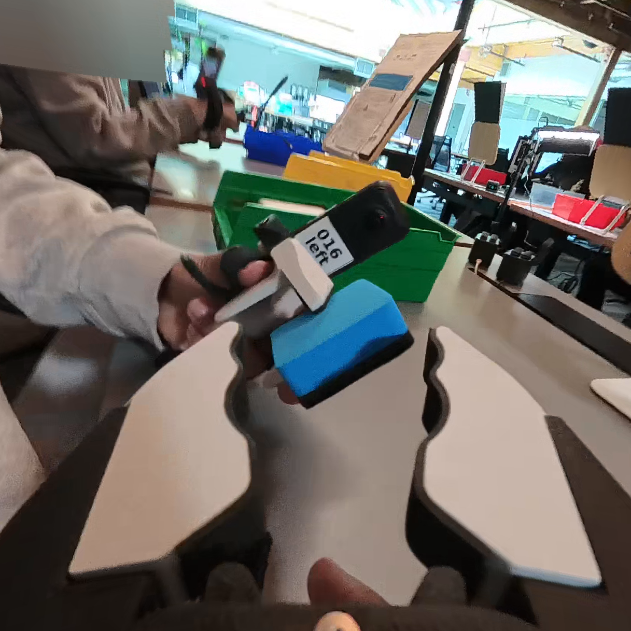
quick q: point (407, 208) under 30cm from the cam? Answer yes or no.
Answer: no
quick q: point (534, 439) under 4.3cm from the cam? Answer yes or no.
Answer: no
quick q: point (75, 496) under 10cm from the cam? Answer yes or no.
Answer: yes
quick q: point (507, 224) under 200cm from the cam? Answer yes or no.
Answer: no
